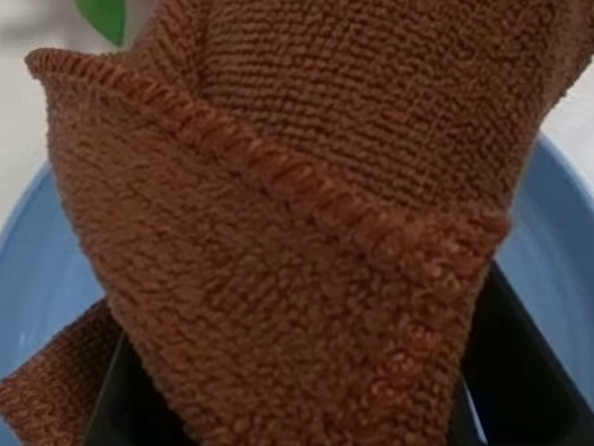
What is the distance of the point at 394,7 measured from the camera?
8.2 cm

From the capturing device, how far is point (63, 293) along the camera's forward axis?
29.5 cm

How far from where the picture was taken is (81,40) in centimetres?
33.5

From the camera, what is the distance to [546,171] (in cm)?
26.1

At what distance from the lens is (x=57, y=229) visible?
297mm

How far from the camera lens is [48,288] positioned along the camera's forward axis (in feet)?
0.961

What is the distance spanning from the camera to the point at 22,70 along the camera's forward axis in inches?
13.23

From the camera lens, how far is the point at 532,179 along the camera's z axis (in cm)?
26.6
